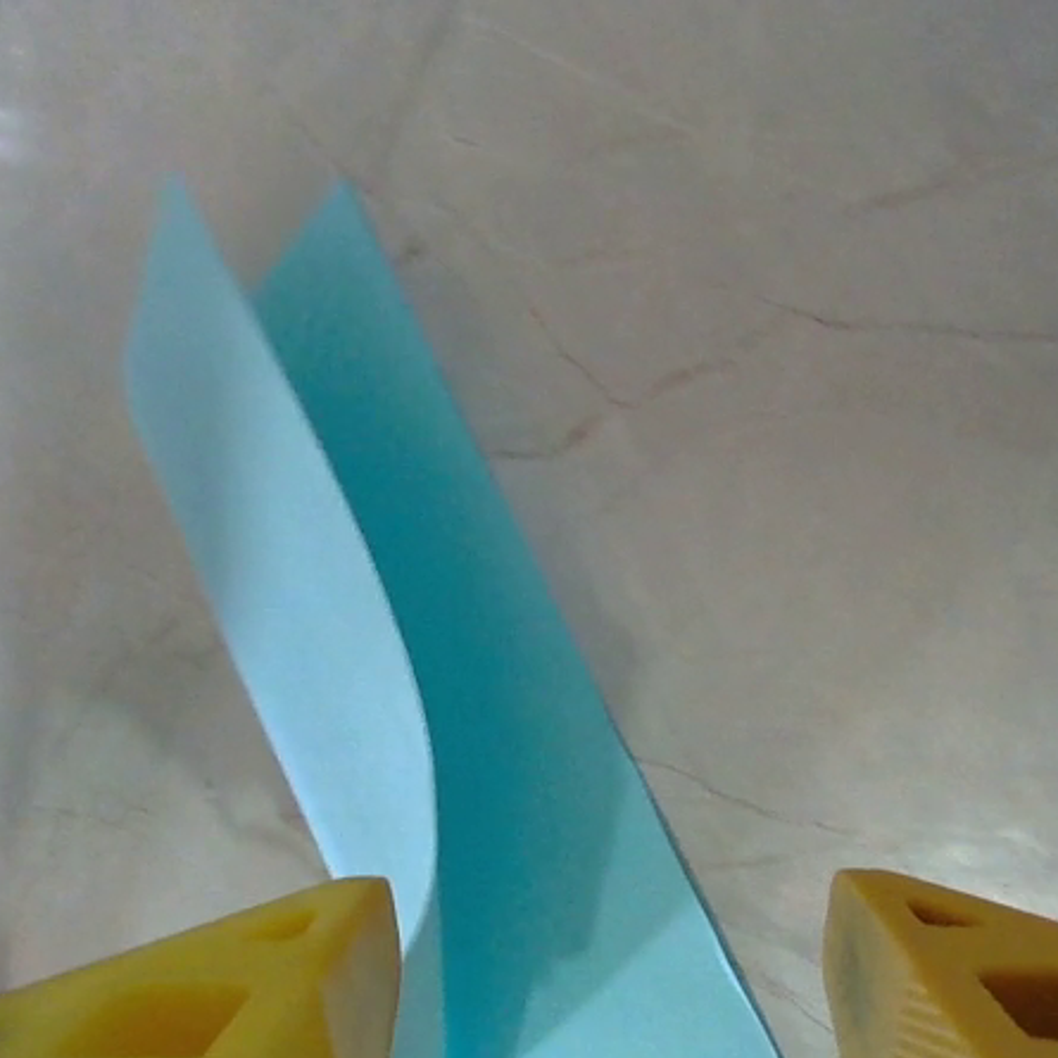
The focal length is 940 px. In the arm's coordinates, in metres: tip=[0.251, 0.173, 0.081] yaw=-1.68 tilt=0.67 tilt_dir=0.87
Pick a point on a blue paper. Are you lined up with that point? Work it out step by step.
Blue paper: pixel (305, 433)
Where the gripper would land if it went straight down: (848, 748)
Error right in the image ≈ -0.126 m
Error up in the image ≈ 0.056 m
Image right, in the arm's axes = (cos(yaw), sin(yaw)) = (cos(-1.68), sin(-1.68)) = (-0.109, -0.994)
Image up, in the arm's axes = (-sin(yaw), cos(yaw)) = (0.994, -0.109)
Move = error right · image right + error up · image up = -0.126 · (-0.109, -0.994) + 0.056 · (0.994, -0.109) = (0.069, 0.119) m
Goal = tip + move = (0.251, 0.173) + (0.069, 0.119) = (0.320, 0.292) m
Length of the move = √(0.069² + 0.119²) = 0.138 m
Lined up (within 0.02 m)? 0.138 ≥ 0.02, so no
